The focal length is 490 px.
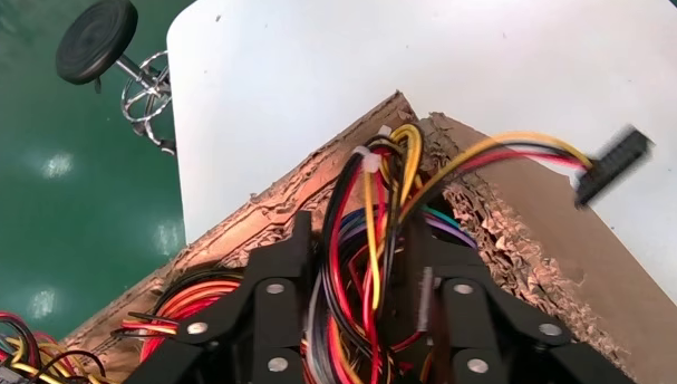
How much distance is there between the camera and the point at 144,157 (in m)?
2.007

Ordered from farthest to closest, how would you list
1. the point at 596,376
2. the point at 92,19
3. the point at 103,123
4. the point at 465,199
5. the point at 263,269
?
the point at 103,123 → the point at 92,19 → the point at 465,199 → the point at 263,269 → the point at 596,376

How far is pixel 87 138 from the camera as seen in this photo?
220.5 cm

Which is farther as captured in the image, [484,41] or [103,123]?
[103,123]

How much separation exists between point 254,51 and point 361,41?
0.177 metres

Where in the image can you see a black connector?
(615, 151)

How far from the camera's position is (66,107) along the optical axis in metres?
2.372

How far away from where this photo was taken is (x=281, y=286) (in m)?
0.121

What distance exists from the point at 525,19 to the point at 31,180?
91.97 inches

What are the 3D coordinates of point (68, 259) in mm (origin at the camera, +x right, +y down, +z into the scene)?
(-1084, 272, 1915)

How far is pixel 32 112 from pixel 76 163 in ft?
1.880

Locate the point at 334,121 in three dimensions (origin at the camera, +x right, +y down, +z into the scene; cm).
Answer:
(-0.6, -8.7, 61.2)

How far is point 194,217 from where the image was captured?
0.637 m

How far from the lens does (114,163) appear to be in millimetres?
2061

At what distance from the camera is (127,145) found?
208.2 centimetres

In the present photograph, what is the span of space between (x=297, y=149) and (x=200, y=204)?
15.2 centimetres

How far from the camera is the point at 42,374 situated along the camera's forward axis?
0.193 m

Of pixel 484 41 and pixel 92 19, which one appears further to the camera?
pixel 92 19
